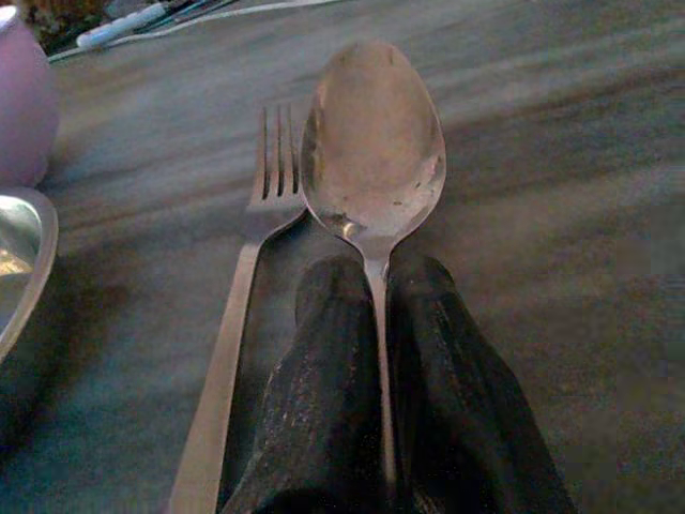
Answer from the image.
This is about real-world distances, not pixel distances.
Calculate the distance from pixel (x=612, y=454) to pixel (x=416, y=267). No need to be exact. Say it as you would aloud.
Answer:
five centimetres
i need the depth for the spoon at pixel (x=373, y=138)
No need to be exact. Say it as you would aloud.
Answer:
twelve centimetres
